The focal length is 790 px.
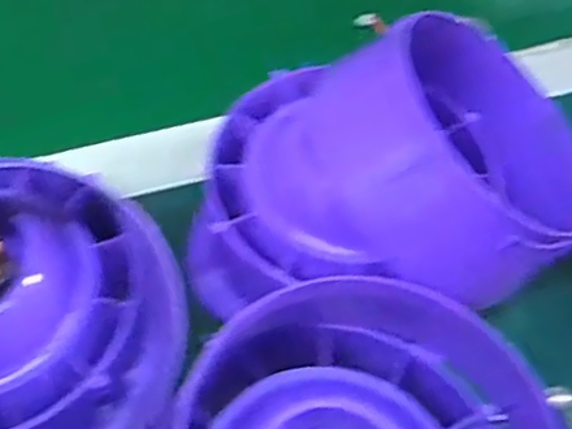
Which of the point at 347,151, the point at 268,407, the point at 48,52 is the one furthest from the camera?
the point at 48,52

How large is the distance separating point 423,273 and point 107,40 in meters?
0.55

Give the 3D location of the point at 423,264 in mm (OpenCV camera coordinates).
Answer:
(53, 19, 317)

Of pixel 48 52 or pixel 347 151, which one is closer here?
pixel 347 151

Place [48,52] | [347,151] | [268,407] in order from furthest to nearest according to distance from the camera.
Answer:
[48,52] > [347,151] > [268,407]

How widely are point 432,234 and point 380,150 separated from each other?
0.04 m

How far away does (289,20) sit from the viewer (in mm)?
728

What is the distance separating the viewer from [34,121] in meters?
0.79

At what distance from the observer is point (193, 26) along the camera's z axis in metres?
0.76

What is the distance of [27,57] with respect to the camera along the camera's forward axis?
769 mm

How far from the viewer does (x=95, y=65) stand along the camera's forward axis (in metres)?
0.78

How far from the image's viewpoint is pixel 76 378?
0.976 ft

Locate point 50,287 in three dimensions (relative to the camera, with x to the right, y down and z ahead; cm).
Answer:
(-9.4, 2.9, 31.0)

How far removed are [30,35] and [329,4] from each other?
0.30m

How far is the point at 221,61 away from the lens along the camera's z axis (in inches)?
30.05

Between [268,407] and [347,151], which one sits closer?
[268,407]

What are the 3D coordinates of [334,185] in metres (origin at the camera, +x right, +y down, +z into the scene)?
(0.020, -0.013, 0.331)

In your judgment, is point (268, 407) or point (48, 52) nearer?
point (268, 407)

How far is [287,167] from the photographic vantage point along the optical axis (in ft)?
1.12

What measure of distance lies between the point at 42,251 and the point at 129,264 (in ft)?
0.12

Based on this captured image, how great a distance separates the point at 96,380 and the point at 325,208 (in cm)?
11.5

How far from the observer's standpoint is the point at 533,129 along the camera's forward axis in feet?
1.21

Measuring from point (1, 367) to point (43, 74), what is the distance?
53.6 centimetres
